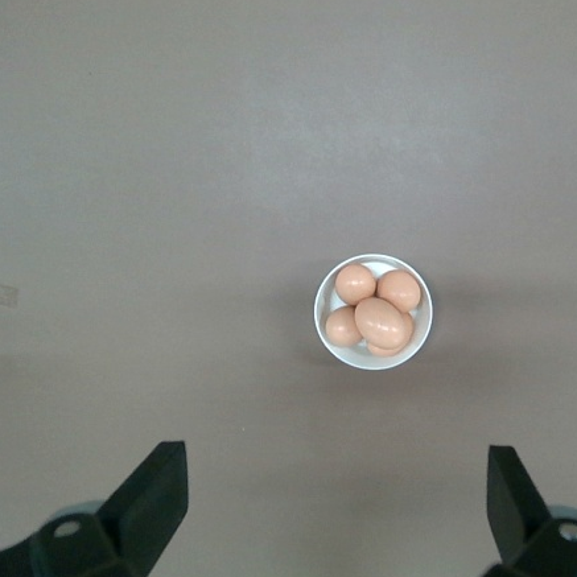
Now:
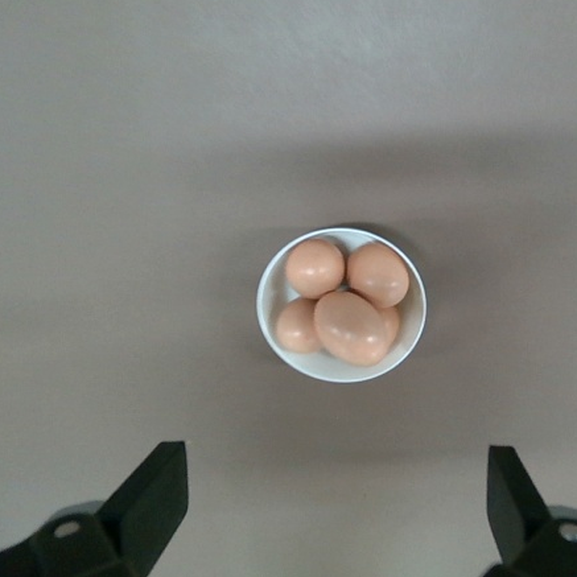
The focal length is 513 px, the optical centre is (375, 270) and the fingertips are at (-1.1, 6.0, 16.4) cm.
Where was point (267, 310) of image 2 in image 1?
[319, 314]
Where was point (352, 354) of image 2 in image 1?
[379, 343]
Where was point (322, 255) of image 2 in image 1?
[362, 273]
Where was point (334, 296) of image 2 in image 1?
[369, 300]
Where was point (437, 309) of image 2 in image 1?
[440, 325]
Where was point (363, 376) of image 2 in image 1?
[384, 365]
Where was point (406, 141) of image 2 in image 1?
[421, 202]
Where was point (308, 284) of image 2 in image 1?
[351, 292]
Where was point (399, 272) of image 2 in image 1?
[414, 287]
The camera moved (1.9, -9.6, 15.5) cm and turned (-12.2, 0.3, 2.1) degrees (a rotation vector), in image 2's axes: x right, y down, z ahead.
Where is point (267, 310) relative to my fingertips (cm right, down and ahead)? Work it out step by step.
In image 1: (319, 314)
Lens distortion: small
Corrected for the turn = (319, 314) rotated by (12.2, -0.3, -2.1) degrees = (316, 206)
Disparity in y = 206 - 310 = -104 px
Pixels from centre = 206 - 270 = -64 px
Depth = (focal length * move down - pixels from centre * move ahead) / disparity = (513 * (-9.6) - (-64) * 15.5) / (-104) = (-4924.8 - (-992)) / (-104) = -3932.8 / (-104) = 37.8 cm
Right of the camera = (x - centre x) * depth / focal length = (267 - 375) * 37.8 / 513 = -8.0 cm
Down from the camera = (y - centre y) * depth / focal length = (310 - 270) * 37.8 / 513 = 2.9 cm
From the fingertips = (right, down, depth) - fingertips = (-8.0, 2.9, 37.8) - (-1.1, 6.0, 16.4) = (-6.9, -3.1, 21.4) cm
If I closed now, would that point be between the fingertips? no
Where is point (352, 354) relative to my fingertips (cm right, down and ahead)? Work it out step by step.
In image 1: (379, 343)
Lens distortion: small
Corrected for the turn = (379, 343) rotated by (12.2, -0.3, -2.1) degrees = (377, 233)
Disparity in y = 233 - 354 = -121 px
Pixels from centre = 233 - 270 = -37 px
Depth = (focal length * move down - pixels from centre * move ahead) / disparity = (513 * (-9.6) - (-37) * 15.5) / (-121) = (-4924.8 - (-573.5)) / (-121) = -4351.3 / (-121) = 36.0 cm
Right of the camera = (x - centre x) * depth / focal length = (352 - 375) * 36.0 / 513 = -1.6 cm
Down from the camera = (y - centre y) * depth / focal length = (354 - 270) * 36.0 / 513 = 5.9 cm
From the fingertips = (right, down, depth) - fingertips = (-1.6, 5.9, 36.0) - (-1.1, 6.0, 16.4) = (-0.5, -0.1, 19.6) cm
If I closed now, would that point be between the fingertips? no
